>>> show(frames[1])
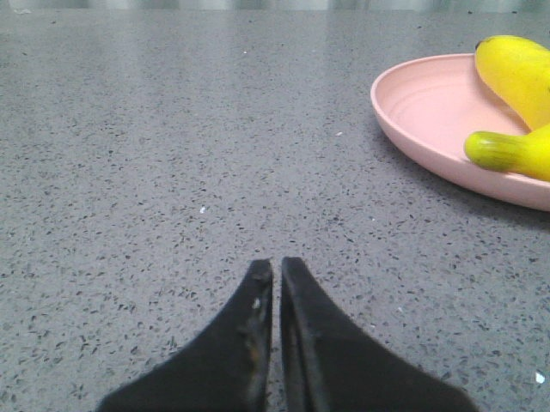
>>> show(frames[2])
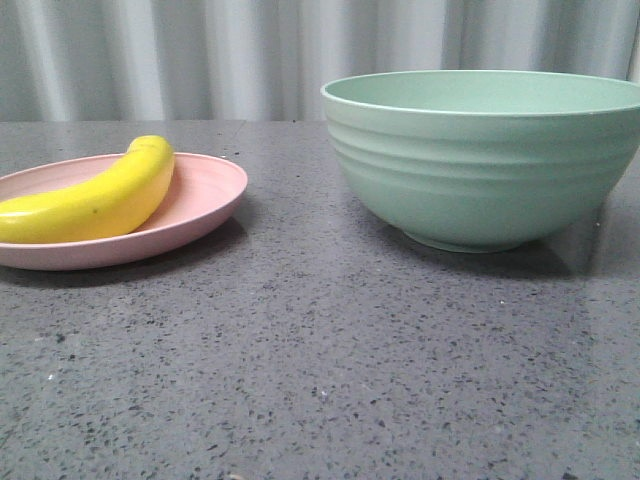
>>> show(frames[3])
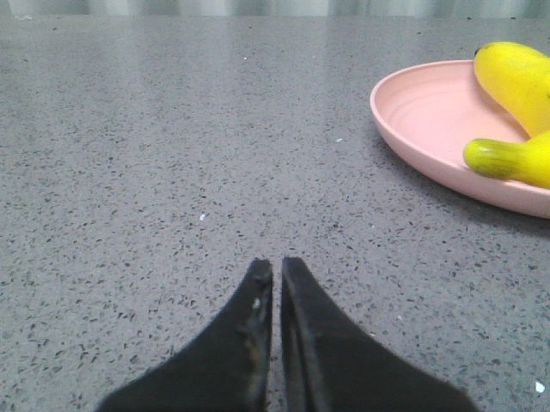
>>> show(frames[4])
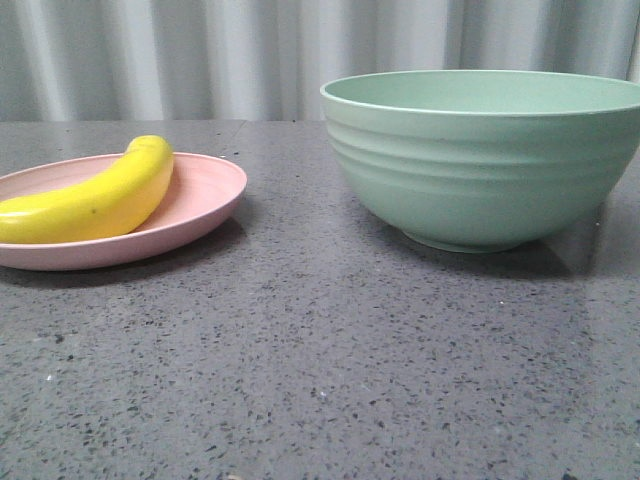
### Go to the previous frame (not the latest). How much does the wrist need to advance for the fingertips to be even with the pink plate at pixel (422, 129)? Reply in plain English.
Close to 19.2 centimetres.

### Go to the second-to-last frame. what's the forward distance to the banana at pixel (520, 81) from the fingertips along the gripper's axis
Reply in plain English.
18.2 centimetres.

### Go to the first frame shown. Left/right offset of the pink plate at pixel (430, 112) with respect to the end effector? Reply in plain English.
That's 11.4 centimetres right.

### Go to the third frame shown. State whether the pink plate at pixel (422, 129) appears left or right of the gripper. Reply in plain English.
I'd say right.

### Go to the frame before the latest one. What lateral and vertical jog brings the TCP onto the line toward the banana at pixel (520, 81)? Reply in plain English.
Translate 16.0 centimetres right and 4.0 centimetres up.

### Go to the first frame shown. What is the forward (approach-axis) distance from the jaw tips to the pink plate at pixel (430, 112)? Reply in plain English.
20.7 centimetres forward.

